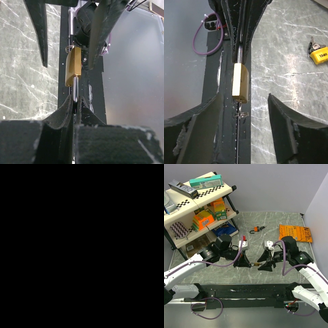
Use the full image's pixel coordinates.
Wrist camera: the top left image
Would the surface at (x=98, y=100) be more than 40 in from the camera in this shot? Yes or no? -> No
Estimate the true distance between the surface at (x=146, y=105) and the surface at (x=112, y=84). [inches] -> It's about 6.4 in.
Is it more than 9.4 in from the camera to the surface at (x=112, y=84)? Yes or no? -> Yes
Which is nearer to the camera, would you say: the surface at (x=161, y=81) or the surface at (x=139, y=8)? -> The surface at (x=161, y=81) is nearer.
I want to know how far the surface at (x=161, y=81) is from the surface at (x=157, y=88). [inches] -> Roughly 2.1 in in a straight line.
